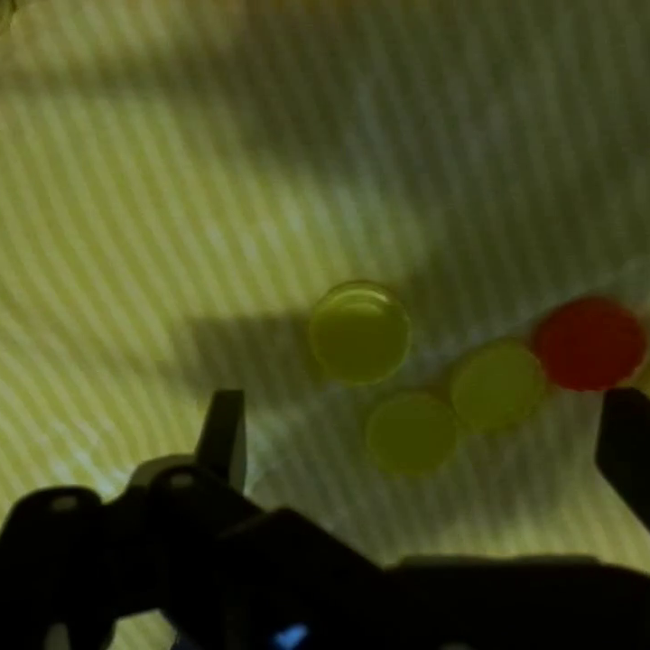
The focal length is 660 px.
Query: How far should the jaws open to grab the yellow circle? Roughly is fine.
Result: 3 centimetres
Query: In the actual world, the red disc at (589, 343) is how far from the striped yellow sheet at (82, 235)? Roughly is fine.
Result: 16 centimetres
